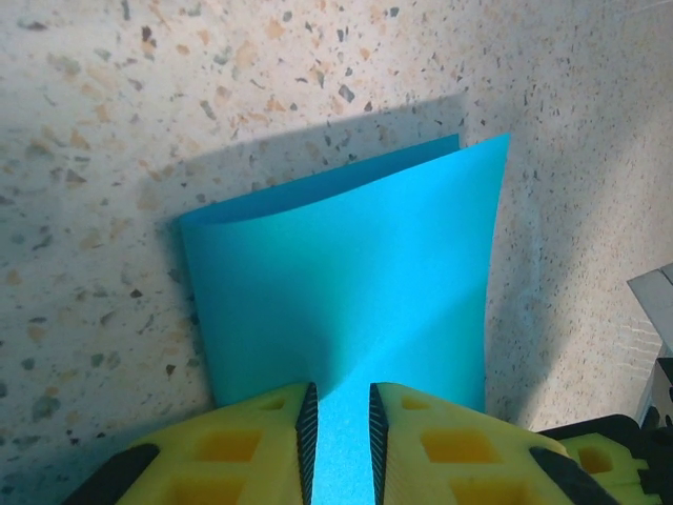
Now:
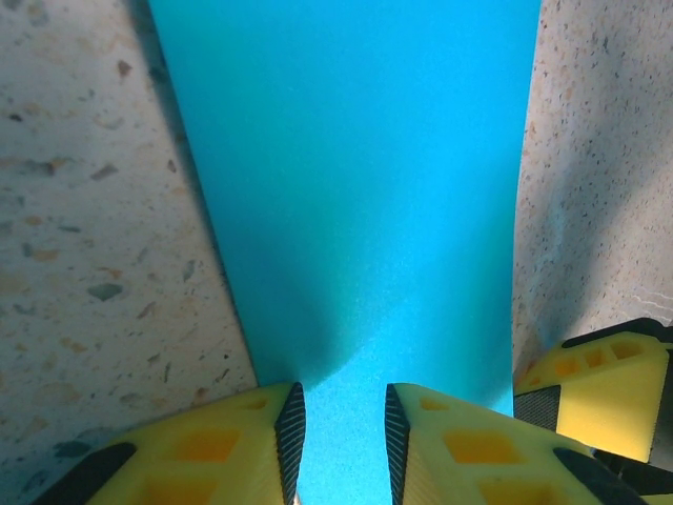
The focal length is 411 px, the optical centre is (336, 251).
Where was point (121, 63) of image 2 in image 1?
[168, 367]
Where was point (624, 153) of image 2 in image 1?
[573, 243]
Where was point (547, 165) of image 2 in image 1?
[506, 284]
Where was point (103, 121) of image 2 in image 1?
[158, 411]
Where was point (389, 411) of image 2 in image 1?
on the gripper
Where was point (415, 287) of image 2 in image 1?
hidden
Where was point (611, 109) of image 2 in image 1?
[553, 217]
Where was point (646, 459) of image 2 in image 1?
out of view
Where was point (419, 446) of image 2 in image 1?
on the gripper
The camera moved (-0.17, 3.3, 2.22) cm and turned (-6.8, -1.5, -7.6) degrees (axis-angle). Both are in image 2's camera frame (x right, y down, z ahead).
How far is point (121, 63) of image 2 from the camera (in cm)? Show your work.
In image 1: (168, 367)
Lens distortion: small
Corrected for the turn = (168, 367) rotated by (6.8, 1.5, 7.6) degrees = (174, 293)
Parallax in y = 293 - 63 = 230 px
Pixels from centre = 293 - 251 = 42 px
Depth = (focal length * move down - pixels from centre * move ahead) / parallax = (411 * 3.3 - 42 * 2.22) / 230 = (1356.3 - 93.24) / 230 = 1263.06 / 230 = 5.5 cm
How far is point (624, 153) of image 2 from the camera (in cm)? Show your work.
In image 1: (573, 243)
Lens distortion: small
Corrected for the turn = (573, 243) rotated by (6.8, 1.5, 7.6) degrees = (591, 226)
Parallax in y = 226 - 153 = 73 px
Pixels from centre = 226 - 251 = -25 px
Depth = (focal length * move down - pixels from centre * move ahead) / parallax = (411 * 3.3 - (-25) * 2.22) / 73 = (1356.3 - (-55.5)) / 73 = 1411.8 / 73 = 19.3 cm
